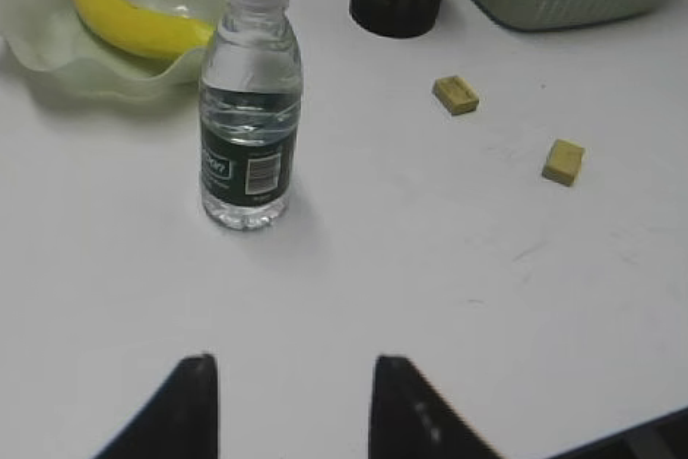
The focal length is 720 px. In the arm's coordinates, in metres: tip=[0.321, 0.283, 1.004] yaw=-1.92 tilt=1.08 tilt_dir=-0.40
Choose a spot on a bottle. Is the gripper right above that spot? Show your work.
Bottle: pixel (253, 76)
Where the gripper would land: below the picture
Gap right in the picture ≈ -0.004 m
Gap up in the picture ≈ 0.249 m
Picture right, in the arm's axes = (cos(yaw), sin(yaw)) = (cos(-1.92), sin(-1.92)) = (-0.342, -0.940)
Picture up, in the arm's axes = (-sin(yaw), cos(yaw)) = (0.940, -0.342)
Move = gap right × picture right + gap up × picture up = -0.004 × (-0.342, -0.940) + 0.249 × (0.940, -0.342) = (0.235, -0.081) m
Goal = tip + move = (0.321, 0.283) + (0.235, -0.081) = (0.556, 0.202) m
Distance to move = √(0.235² + (-0.081)²) = 0.249 m
Lined up (within 0.02 m)? 0.249 ≥ 0.02, so no
